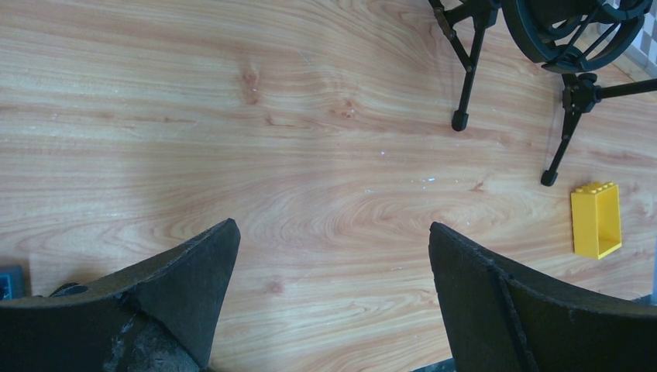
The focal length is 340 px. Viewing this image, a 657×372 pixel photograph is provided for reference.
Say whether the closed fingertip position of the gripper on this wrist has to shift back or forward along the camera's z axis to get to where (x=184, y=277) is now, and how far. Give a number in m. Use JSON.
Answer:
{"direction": "back", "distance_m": 0.053}

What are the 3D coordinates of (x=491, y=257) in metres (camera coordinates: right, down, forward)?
(0.047, 0.021, 0.101)

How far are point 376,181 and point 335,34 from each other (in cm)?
14.1

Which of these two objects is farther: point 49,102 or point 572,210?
point 572,210

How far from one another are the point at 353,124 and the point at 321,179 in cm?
6.1

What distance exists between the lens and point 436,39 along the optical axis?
35.5cm

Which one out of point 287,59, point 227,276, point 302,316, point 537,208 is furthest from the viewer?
point 537,208

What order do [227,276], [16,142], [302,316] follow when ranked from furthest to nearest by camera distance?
[302,316], [16,142], [227,276]

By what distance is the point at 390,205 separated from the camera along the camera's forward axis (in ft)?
1.114

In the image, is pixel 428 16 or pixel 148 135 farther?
pixel 428 16

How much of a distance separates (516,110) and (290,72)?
0.302 m

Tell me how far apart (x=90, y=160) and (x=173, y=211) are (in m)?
0.063

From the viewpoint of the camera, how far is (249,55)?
0.266 meters

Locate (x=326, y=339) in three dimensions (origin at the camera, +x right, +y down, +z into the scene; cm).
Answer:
(-0.8, 14.1, 31.5)

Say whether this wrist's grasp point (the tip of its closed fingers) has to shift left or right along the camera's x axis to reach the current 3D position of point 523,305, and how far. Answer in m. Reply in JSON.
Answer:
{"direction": "right", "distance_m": 0.045}

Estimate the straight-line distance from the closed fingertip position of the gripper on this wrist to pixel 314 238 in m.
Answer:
0.157

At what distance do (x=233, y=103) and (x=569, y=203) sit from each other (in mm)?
494

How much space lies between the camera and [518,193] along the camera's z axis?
435 millimetres

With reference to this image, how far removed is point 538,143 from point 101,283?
50.3 cm

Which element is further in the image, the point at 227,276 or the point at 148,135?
the point at 148,135

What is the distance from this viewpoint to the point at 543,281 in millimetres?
84

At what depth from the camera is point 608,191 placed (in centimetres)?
49.1

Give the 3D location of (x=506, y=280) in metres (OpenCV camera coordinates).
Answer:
(0.044, 0.023, 0.085)

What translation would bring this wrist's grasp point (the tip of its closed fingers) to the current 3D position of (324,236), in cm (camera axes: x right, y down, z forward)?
(-0.8, 2.6, 15.8)

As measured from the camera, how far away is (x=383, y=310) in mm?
344

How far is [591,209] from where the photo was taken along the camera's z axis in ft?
1.555

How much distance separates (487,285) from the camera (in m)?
0.093
